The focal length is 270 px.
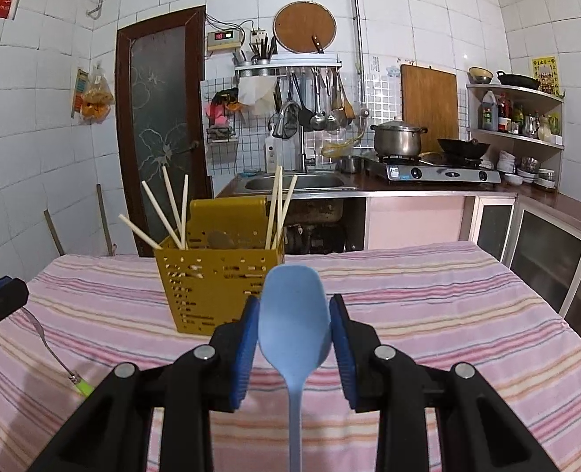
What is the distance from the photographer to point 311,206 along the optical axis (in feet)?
3.80

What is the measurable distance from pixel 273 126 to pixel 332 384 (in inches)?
56.00

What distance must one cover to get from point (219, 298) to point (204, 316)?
0.144 feet

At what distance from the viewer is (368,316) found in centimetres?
35.4

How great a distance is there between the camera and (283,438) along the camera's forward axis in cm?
19.8

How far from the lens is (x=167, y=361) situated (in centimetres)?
28.6

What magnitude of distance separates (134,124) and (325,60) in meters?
1.26

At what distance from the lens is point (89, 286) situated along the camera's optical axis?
0.42 m

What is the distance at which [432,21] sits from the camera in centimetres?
120.6

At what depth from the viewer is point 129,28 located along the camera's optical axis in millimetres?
1170

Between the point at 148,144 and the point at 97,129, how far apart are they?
0.45 m

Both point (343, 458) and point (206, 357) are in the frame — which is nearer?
point (206, 357)

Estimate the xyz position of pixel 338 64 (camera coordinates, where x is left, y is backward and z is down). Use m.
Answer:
(-0.267, -1.295, -0.971)

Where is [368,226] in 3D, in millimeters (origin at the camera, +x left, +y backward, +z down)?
(-336, -1132, -39)

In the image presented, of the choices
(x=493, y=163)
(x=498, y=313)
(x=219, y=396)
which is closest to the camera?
(x=219, y=396)

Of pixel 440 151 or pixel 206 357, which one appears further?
pixel 440 151

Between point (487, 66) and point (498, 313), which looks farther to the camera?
point (487, 66)

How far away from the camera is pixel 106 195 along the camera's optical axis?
5.272 feet

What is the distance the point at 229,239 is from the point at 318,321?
0.664ft

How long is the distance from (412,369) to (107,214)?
2.11 m

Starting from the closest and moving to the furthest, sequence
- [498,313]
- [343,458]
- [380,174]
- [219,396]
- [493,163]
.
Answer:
[219,396]
[343,458]
[498,313]
[380,174]
[493,163]

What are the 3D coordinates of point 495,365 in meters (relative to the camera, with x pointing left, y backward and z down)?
(-0.242, -0.225, 0.155)

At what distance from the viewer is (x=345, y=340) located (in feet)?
0.29
